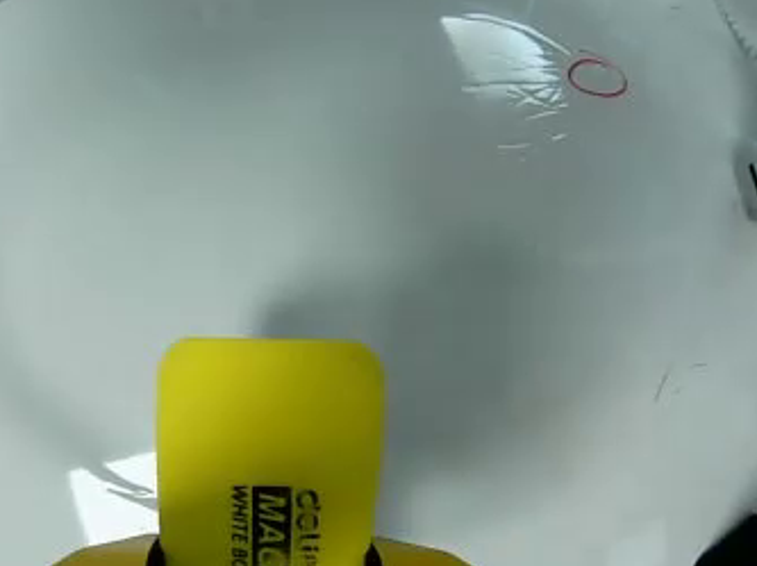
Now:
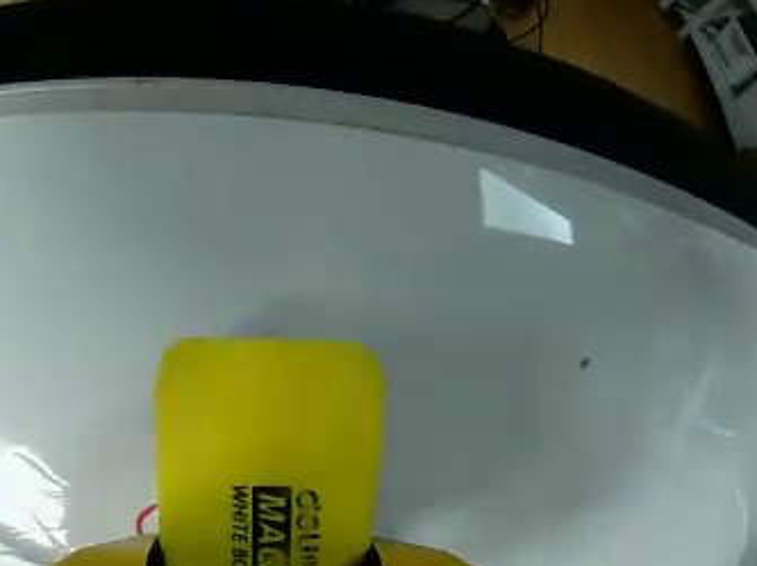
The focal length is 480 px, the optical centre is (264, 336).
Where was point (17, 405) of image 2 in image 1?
[472, 29]
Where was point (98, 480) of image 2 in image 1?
[539, 59]
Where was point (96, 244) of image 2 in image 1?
out of view
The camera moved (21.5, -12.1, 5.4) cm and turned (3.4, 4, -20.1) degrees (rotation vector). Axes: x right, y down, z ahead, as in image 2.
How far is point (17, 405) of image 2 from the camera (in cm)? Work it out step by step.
Same point in image 1: (472, 29)
Lens distortion: too large to triangulate
Estimated depth ≈ 14.5 cm
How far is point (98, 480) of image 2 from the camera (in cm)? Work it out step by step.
Same point in image 1: (539, 59)
Lens distortion: too large to triangulate
Estimated depth ≈ 14.4 cm
